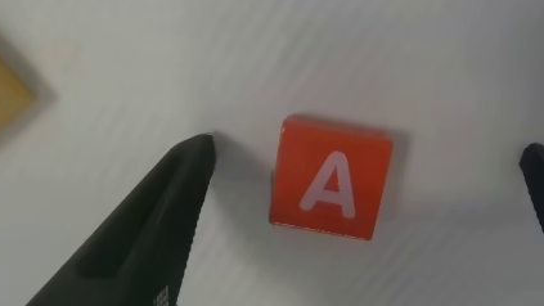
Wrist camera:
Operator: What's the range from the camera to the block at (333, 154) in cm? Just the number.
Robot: 11.1
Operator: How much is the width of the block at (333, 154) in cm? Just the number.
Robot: 3.0
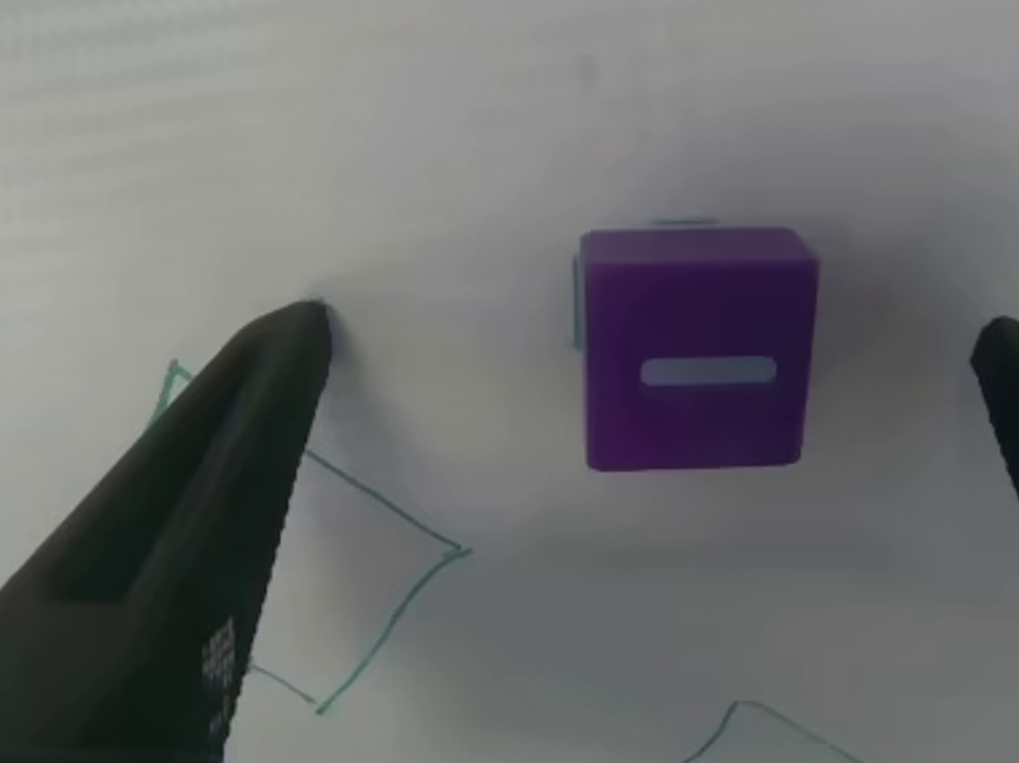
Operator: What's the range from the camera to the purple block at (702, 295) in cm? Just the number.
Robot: 11.0
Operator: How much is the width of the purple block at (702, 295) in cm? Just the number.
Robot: 2.9
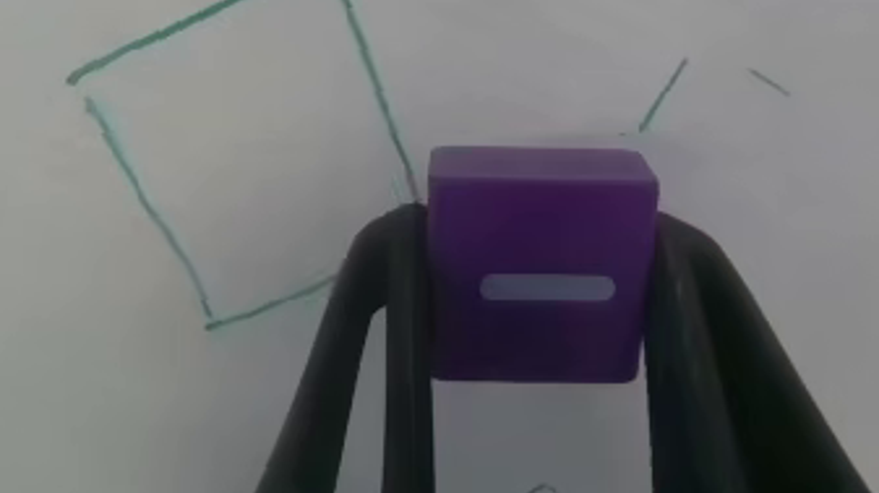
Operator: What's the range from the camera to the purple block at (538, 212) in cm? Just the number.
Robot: 10.7
